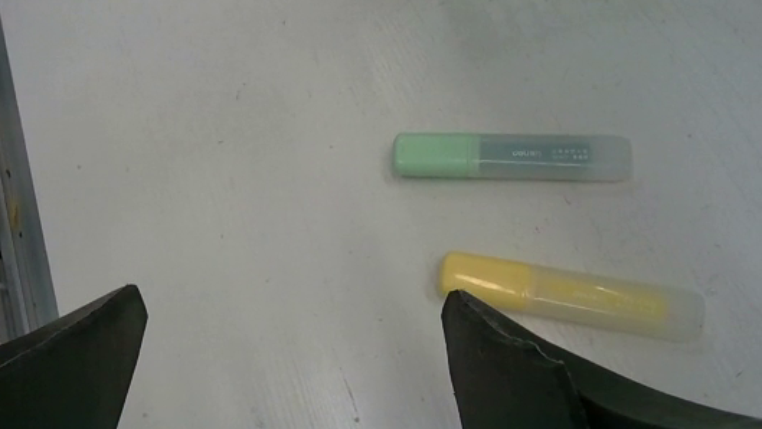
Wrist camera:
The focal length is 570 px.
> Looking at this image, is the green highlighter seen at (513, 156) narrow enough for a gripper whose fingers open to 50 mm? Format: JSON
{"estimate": true}
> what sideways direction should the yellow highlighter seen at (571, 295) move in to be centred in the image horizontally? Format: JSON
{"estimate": "left"}
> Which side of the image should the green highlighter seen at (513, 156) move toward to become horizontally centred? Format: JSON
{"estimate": "left"}
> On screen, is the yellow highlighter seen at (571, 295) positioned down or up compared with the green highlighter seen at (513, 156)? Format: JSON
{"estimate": "down"}
